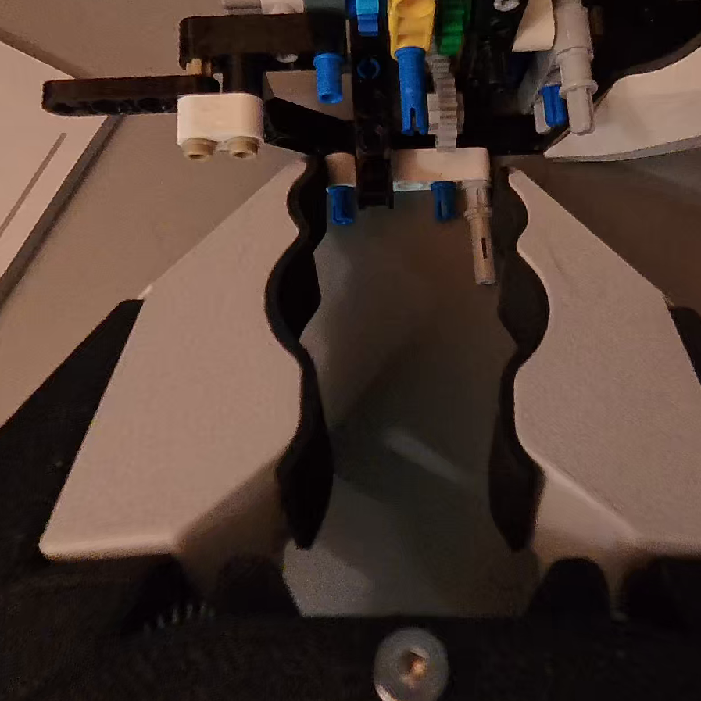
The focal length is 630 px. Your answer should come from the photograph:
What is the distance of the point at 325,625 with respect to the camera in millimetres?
59

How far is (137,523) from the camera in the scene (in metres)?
0.07

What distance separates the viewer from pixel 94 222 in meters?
0.15

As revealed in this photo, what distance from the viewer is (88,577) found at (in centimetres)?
6.8

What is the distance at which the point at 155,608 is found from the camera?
6.7 centimetres

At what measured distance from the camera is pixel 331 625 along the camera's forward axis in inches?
2.31

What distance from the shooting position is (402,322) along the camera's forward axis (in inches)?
5.80

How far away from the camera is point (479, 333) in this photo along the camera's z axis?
0.15 meters

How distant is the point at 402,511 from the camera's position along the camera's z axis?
146 millimetres
